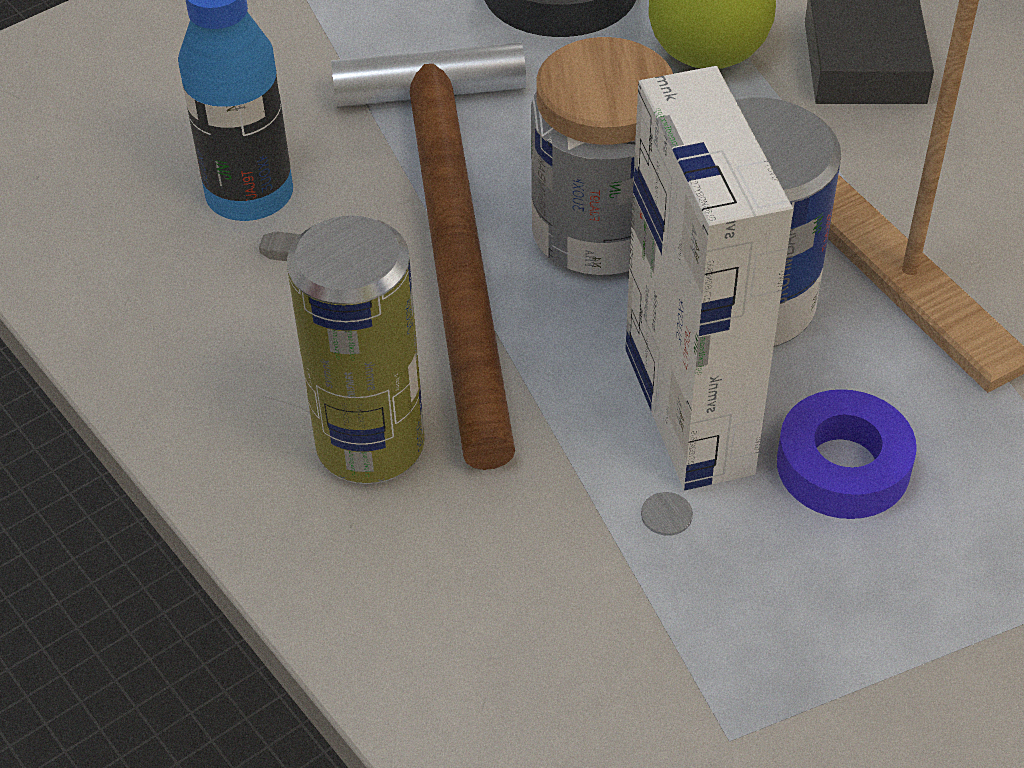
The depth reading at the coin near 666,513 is 842 millimeters.
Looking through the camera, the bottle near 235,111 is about 920 millimeters away.
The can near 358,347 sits 780 millimeters from the camera.
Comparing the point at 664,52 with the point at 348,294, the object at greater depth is the point at 664,52.
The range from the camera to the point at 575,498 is 852 millimeters.
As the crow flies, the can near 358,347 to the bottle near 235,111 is 201 millimeters.
